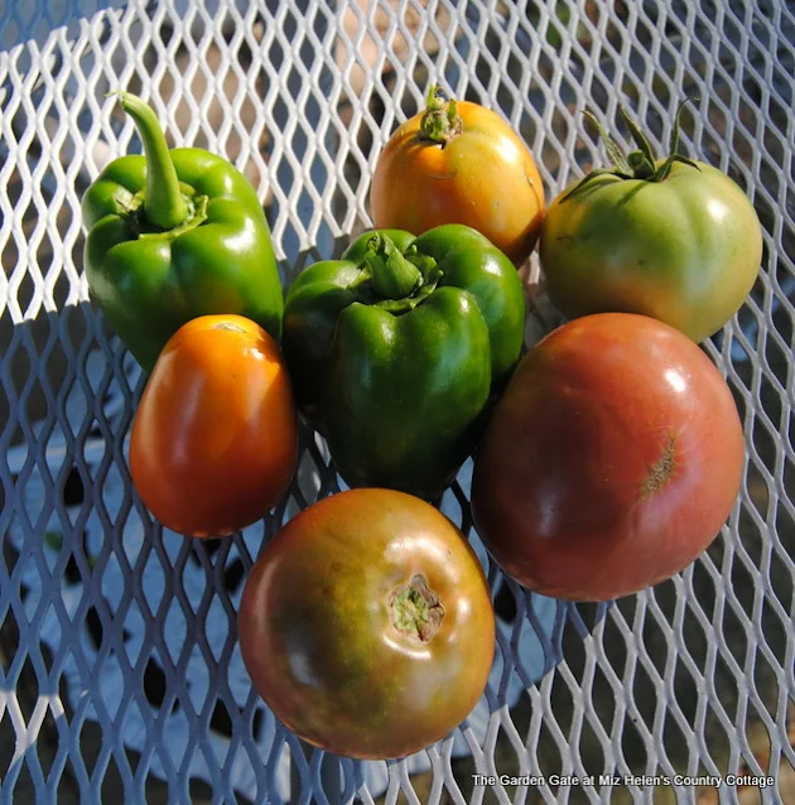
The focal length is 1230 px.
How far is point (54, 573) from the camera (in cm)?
40.0
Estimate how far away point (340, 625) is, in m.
0.33
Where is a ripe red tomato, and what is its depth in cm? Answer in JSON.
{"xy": [608, 459], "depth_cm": 35.2}
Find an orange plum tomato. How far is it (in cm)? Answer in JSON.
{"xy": [213, 429], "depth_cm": 36.2}
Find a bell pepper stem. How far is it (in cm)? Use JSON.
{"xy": [157, 167], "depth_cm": 39.1}
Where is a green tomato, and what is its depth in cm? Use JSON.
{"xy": [654, 246], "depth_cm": 39.3}
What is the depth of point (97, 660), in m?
0.39
